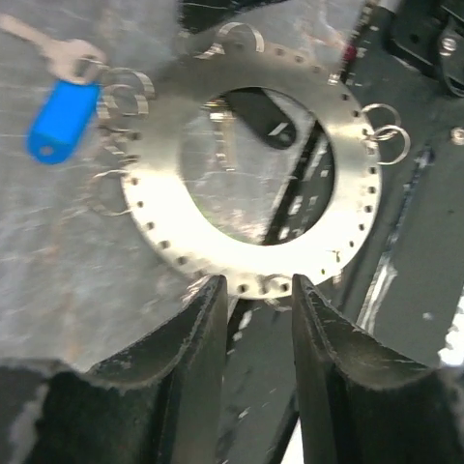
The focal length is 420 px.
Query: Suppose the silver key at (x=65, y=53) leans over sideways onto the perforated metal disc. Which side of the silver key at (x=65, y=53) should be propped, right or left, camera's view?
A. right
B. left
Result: A
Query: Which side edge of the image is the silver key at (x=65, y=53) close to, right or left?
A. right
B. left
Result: B
